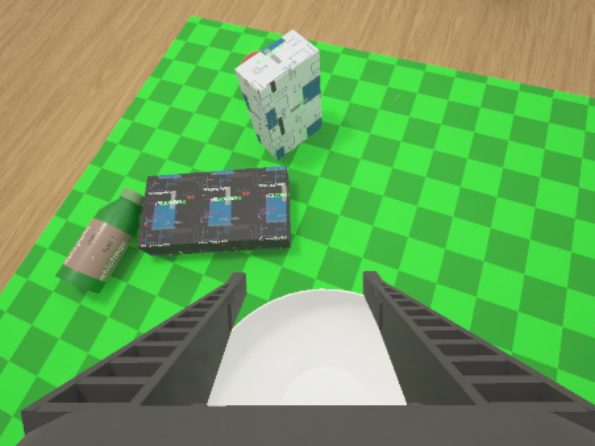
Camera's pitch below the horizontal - 68 deg
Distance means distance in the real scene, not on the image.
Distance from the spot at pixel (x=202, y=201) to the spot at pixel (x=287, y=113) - 15 cm
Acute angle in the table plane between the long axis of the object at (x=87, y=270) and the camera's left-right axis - 67 deg
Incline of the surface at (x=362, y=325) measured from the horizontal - 43 deg
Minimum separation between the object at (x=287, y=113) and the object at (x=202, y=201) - 3 cm
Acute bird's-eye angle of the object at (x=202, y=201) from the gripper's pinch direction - 1 deg
